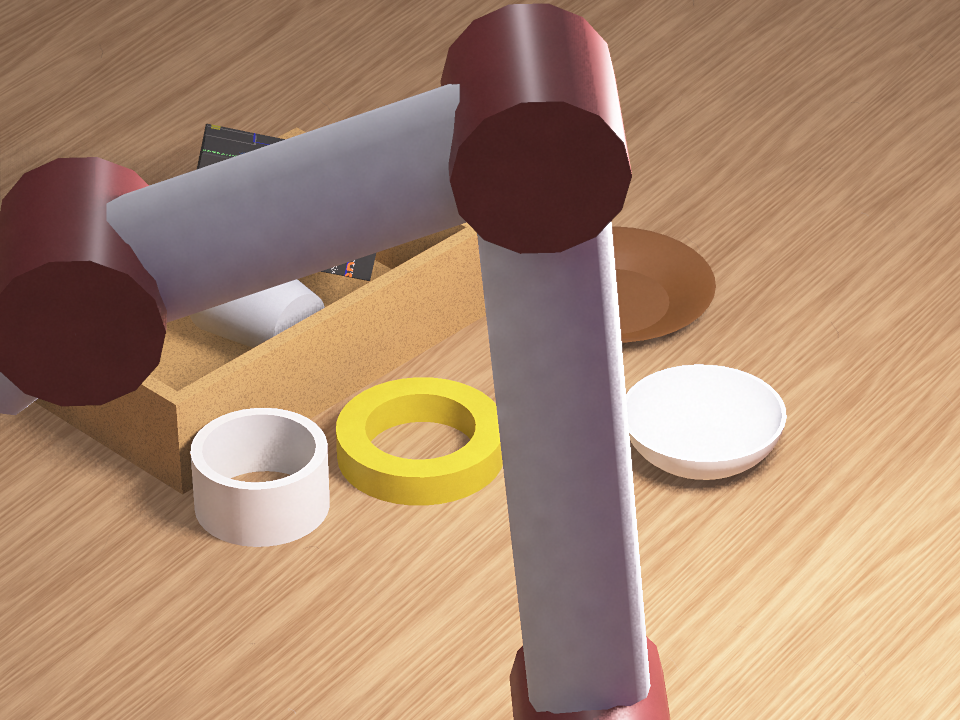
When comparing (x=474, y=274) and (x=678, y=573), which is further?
(x=474, y=274)

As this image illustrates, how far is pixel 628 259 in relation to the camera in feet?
8.339

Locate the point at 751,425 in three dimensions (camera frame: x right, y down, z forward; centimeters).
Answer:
(18.8, 4.5, 236.6)

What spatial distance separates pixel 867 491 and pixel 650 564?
0.555 ft

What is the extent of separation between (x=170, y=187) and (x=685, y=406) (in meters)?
0.805

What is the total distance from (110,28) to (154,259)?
1250 millimetres

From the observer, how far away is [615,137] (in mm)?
1593

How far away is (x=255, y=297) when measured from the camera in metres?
2.409

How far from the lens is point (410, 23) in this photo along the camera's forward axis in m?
2.850

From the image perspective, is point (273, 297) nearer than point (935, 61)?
Yes

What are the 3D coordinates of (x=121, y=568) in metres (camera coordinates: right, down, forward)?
(-0.237, 0.138, 2.260)

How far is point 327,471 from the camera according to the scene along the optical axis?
7.521 ft

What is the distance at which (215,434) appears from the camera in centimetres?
230.8

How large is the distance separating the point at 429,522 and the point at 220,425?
0.156m

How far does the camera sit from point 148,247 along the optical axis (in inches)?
64.10

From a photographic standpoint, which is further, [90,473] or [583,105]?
[90,473]

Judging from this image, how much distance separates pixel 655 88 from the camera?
108.67 inches
